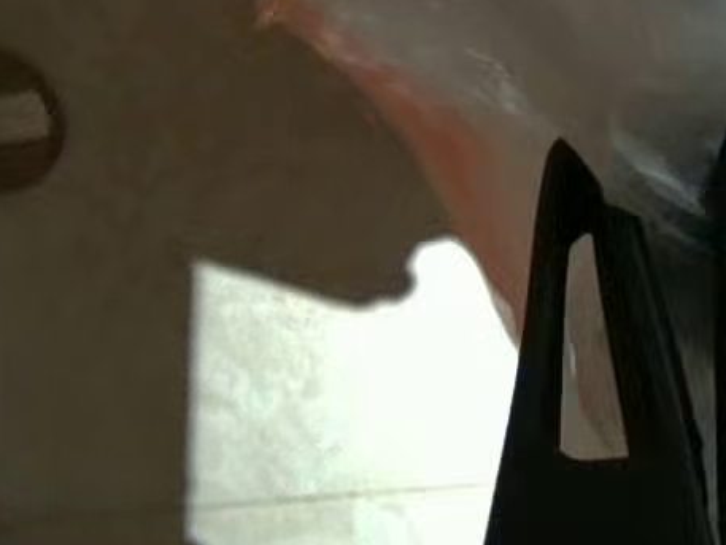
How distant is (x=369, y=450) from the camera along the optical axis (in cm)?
46.9

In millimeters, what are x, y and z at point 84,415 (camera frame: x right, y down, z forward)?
(-117, 61, 494)

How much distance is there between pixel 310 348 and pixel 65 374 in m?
0.109

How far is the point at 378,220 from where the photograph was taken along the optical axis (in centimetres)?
43.0

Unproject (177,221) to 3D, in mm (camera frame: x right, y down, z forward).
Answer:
(-73, -22, 450)

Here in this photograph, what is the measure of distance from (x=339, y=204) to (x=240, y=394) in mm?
99

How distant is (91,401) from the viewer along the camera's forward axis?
0.490 meters

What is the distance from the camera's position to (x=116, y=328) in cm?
47.4

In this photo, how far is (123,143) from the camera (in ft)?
1.452

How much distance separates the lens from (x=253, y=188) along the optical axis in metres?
0.437

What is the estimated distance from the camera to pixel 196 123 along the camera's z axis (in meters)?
0.432

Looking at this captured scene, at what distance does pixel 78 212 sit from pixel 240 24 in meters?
0.107

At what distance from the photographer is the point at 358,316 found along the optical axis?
44.9cm

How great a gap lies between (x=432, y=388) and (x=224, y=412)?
0.300ft

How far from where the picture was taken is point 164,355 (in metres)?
0.474

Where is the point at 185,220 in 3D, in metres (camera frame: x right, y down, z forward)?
(-0.070, -0.022, 0.449)
